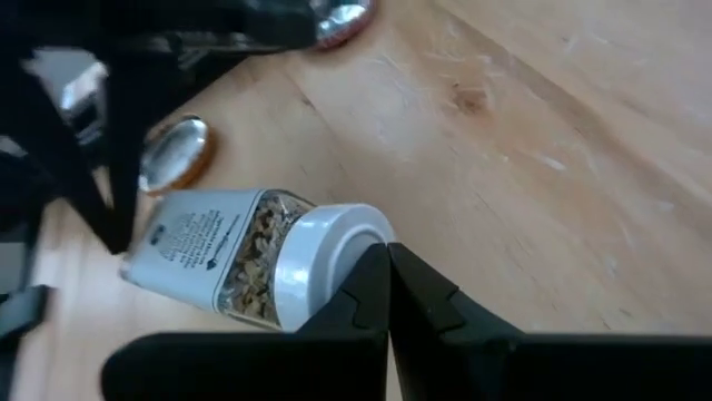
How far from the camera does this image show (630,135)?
5.10 inches

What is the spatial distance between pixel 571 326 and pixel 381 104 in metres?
0.130

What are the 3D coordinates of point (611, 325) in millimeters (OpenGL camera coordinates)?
(77, -38, -107)

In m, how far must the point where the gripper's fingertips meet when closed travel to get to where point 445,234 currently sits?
0.042

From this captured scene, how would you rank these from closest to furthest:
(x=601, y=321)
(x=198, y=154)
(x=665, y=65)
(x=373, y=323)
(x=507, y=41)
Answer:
(x=373, y=323), (x=601, y=321), (x=665, y=65), (x=507, y=41), (x=198, y=154)

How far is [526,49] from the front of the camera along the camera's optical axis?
6.55 inches

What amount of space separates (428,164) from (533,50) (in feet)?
0.236

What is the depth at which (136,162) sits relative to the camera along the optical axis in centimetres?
13.9

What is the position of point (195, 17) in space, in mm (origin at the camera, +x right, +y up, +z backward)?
(-57, 66, -130)

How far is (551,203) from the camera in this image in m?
0.130

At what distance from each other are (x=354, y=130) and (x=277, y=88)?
7.7cm

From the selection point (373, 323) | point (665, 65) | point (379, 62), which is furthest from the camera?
point (379, 62)

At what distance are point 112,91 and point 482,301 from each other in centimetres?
14.8

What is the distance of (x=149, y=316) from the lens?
18.9cm

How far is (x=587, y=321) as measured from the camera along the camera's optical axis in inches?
4.32

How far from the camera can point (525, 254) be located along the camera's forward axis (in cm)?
12.6

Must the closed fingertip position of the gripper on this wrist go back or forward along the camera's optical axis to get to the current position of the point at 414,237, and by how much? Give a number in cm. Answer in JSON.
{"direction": "forward", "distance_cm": 3.8}

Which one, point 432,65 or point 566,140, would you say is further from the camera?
point 432,65

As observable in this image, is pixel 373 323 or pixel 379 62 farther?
pixel 379 62

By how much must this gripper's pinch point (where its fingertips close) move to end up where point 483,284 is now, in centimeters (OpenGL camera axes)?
(3.5, -1.2, -1.8)

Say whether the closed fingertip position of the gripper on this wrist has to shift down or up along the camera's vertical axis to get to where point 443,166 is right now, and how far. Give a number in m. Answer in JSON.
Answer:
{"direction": "up", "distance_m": 0.032}

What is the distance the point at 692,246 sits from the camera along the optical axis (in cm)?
10.7

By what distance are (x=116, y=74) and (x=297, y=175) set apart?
0.090 meters

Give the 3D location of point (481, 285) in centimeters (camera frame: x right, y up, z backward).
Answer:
(4.5, -3.1, -12.8)

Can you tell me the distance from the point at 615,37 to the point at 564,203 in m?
0.080

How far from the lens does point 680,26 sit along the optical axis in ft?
0.461

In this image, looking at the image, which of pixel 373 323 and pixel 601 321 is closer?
pixel 373 323
